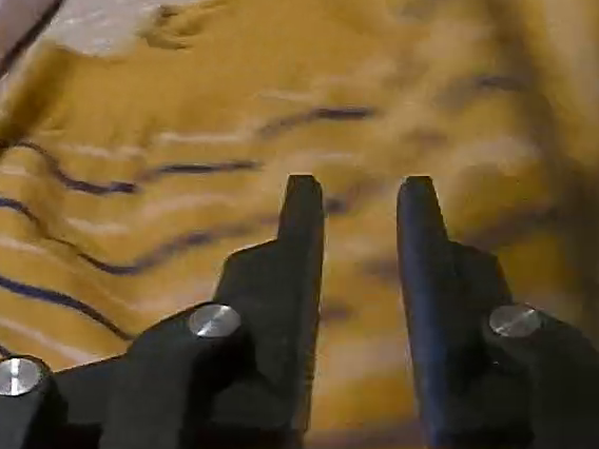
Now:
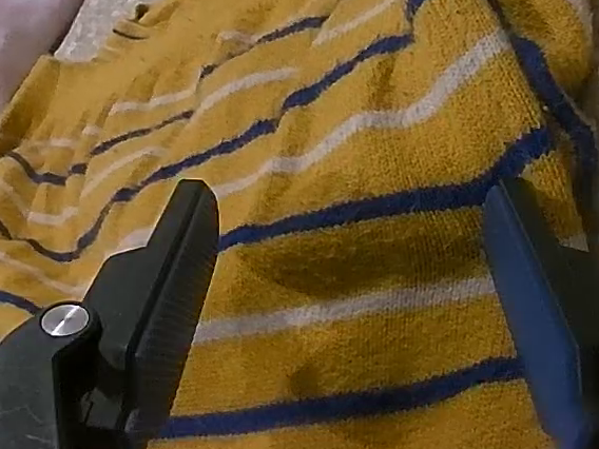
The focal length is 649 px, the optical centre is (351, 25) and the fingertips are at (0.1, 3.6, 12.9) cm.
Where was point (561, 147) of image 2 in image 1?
[569, 231]
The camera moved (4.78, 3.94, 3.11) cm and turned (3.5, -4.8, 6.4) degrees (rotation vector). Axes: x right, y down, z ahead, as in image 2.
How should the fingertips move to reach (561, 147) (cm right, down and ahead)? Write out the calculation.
Same point in image 1: (569, 231)
Lens distortion: too large to triangulate
Depth by eye ≈ 11.7 cm
Right of the camera ≈ 4.0 cm
Down from the camera ≈ 2.3 cm
Offset = (right, down, depth) - fingertips = (4.0, 2.3, 11.7) - (0.1, 3.6, 12.9) = (3.9, -1.3, -1.2) cm
Would the fingertips close on that exact spot? maybe
